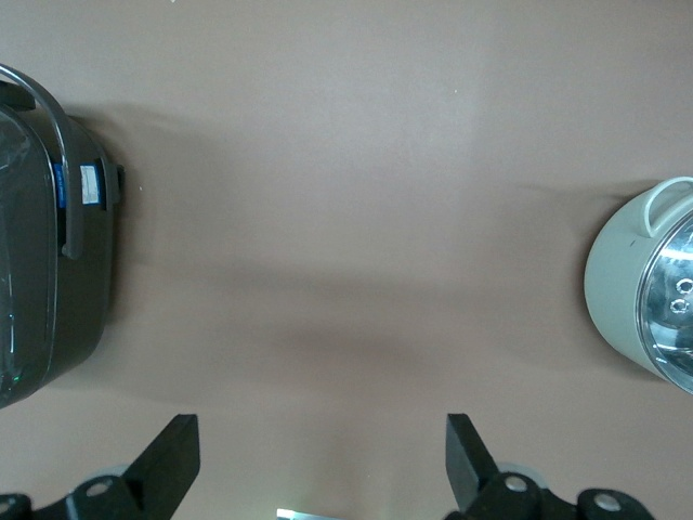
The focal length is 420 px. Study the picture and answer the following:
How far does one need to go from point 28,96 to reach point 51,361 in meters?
0.293

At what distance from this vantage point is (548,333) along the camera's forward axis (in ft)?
1.918

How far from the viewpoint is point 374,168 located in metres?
0.556

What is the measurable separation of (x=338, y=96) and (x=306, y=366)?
375mm

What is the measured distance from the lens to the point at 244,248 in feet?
1.920

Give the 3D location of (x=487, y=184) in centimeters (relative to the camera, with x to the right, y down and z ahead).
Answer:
(18.2, -10.6, 55.2)

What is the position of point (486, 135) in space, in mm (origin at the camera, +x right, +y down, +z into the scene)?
(177, -167, 541)

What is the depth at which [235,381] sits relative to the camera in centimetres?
62.2

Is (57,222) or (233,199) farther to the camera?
(233,199)

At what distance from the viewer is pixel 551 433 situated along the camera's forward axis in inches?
24.07

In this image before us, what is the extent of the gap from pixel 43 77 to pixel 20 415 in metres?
0.507

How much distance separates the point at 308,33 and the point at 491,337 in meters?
0.474

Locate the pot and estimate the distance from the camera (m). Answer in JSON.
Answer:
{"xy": [619, 283], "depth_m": 0.469}

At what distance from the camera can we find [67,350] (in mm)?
503

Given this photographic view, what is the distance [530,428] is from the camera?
0.611 meters

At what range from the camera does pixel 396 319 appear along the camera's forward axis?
1.943 feet

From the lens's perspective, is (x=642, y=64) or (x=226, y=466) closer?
(x=642, y=64)

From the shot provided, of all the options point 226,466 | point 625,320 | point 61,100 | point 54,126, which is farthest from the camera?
point 226,466
